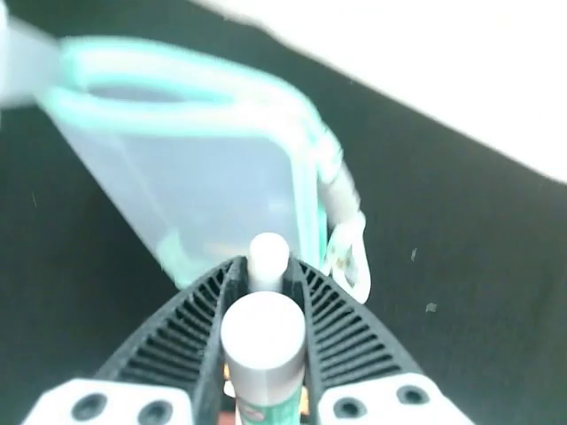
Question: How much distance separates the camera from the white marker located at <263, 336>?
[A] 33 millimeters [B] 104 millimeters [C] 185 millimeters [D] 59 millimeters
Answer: B

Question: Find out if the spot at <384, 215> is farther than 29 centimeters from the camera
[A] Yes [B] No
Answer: A

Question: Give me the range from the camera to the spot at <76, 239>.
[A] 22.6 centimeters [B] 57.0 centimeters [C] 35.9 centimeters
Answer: C

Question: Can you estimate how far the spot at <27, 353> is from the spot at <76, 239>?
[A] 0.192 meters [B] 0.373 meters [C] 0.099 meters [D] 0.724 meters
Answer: C

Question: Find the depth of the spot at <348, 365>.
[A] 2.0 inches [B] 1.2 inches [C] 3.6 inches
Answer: C

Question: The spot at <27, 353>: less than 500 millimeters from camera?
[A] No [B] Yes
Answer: B

